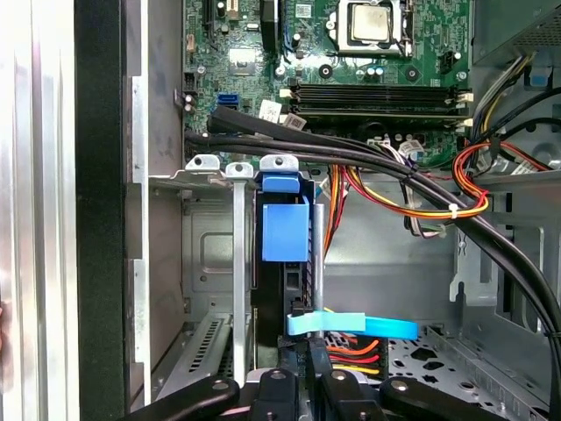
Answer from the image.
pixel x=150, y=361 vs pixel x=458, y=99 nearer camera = pixel x=150, y=361
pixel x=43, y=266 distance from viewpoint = 12in
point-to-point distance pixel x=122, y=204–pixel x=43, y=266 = 9in
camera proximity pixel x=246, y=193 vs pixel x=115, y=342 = pixel x=115, y=342
